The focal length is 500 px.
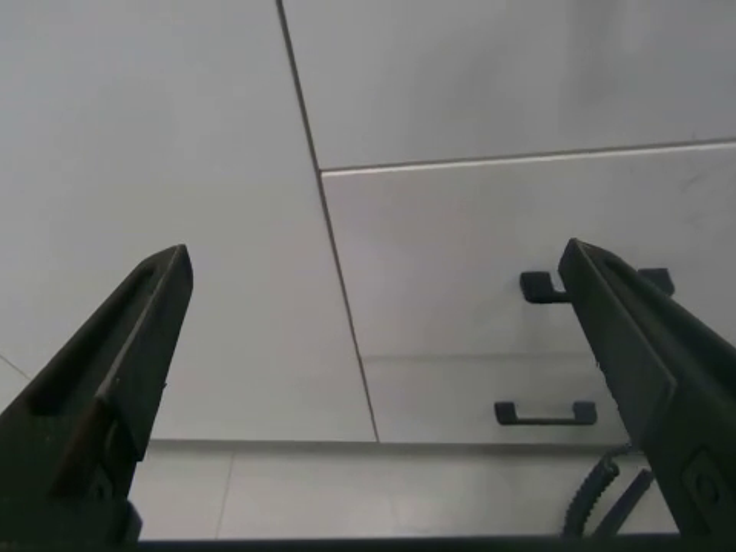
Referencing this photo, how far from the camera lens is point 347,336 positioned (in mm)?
433

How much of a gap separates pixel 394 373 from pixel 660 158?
0.972 feet

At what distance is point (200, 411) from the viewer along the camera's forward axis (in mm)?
566

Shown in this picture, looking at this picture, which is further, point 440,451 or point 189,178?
point 440,451

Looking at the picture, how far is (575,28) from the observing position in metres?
0.219

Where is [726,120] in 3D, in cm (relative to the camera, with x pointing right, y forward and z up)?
(18.0, 25.9, 7.9)

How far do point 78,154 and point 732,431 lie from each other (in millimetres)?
309

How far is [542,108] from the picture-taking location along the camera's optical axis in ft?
0.818

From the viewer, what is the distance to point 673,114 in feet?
0.832

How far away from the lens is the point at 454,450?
736mm

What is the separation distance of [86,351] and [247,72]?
0.186 metres

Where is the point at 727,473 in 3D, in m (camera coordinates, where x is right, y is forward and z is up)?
(0.053, 0.075, -0.029)

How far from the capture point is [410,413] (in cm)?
56.0

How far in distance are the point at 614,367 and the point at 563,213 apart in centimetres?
22.4

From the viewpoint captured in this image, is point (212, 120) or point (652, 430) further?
point (212, 120)

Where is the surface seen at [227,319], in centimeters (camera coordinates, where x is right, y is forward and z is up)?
(-12.0, 41.3, -3.7)

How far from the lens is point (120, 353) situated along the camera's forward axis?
0.086 m

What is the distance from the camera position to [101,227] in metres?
0.322

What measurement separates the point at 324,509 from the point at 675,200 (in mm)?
600

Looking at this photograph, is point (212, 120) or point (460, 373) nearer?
point (212, 120)

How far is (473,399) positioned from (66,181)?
0.423 meters

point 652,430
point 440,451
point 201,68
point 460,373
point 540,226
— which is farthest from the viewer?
point 440,451

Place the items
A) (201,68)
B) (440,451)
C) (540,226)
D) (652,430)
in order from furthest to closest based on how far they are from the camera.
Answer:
1. (440,451)
2. (540,226)
3. (201,68)
4. (652,430)
